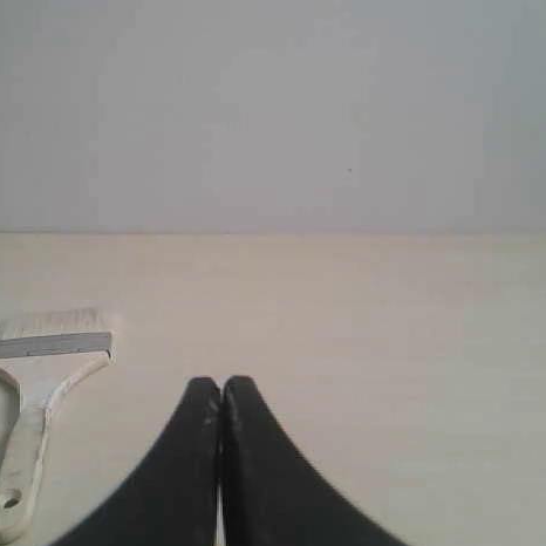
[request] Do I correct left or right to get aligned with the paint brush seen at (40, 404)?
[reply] left
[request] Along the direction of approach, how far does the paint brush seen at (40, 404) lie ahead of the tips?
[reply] The paint brush seen at (40, 404) is 26 cm ahead.
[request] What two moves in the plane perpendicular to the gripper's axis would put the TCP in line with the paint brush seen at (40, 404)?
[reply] Aligning the claw with the paint brush seen at (40, 404) in the gripper's frame takes 13 cm left and 18 cm down.
